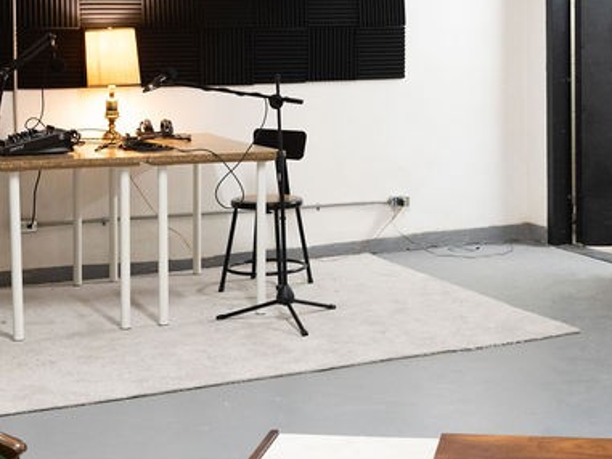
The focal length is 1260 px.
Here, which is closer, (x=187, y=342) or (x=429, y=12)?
(x=187, y=342)

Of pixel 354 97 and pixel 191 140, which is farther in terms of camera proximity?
pixel 354 97

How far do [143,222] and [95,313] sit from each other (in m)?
1.40

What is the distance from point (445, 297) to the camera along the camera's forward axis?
6859 millimetres

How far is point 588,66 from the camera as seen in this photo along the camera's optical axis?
8.48 metres

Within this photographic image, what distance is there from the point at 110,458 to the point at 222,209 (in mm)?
4031

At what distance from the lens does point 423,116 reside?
867 centimetres

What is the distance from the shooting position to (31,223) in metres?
7.71

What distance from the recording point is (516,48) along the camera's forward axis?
8.90 m

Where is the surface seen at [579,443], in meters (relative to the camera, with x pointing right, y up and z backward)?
(0.61, -0.48, -2.81)

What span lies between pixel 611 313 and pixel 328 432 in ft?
7.98

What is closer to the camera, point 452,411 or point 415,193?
point 452,411

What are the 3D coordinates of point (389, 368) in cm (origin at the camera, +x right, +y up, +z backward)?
(36, -59, -537)

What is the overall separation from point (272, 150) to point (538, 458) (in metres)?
3.72

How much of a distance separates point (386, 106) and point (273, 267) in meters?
1.39

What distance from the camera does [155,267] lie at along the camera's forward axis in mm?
8061

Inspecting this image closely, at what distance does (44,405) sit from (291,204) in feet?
7.23

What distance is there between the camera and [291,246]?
8.48 meters

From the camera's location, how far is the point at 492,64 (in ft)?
29.0

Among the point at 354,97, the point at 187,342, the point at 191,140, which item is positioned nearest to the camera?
the point at 187,342

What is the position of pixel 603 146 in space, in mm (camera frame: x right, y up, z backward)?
(2033, 568, -8498)

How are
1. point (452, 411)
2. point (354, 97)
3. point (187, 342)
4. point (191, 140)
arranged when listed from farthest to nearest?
point (354, 97) > point (191, 140) > point (187, 342) > point (452, 411)

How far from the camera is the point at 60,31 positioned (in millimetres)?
7751
